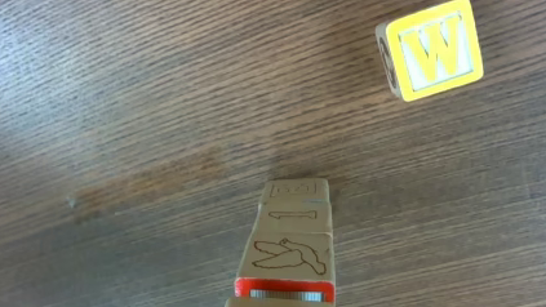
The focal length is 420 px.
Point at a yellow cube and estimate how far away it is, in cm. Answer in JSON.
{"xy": [427, 40], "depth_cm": 15.1}
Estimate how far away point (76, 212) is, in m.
0.226
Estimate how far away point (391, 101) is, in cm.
18.9
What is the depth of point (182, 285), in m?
0.236
